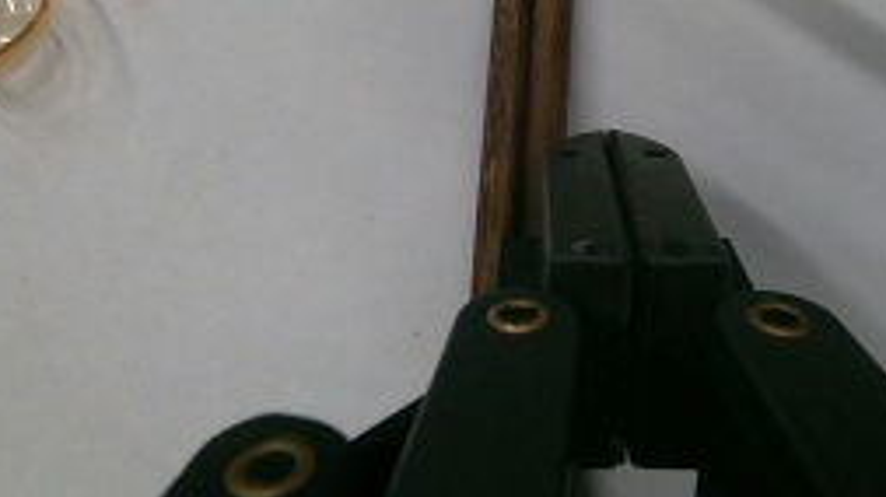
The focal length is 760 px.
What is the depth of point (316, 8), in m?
0.139
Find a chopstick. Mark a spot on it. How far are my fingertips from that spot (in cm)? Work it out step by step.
Where the fingertips would meet: at (588, 181), depth ≈ 11.2 cm
Chopstick: at (527, 106), depth ≈ 12.1 cm
Forward = object depth - fingertip depth = 12.1 - 11.2 = 0.9 cm
Right of the fingertips ≈ -0.9 cm
Down from the fingertips ≈ -1.1 cm
Distance = sqrt(forward^2 + right^2 + down^2) = sqrt(0.9^2 + (-0.9)^2 + (-1.1)^2) = 1.7 cm
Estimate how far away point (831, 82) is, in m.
0.125
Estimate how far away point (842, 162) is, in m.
0.119
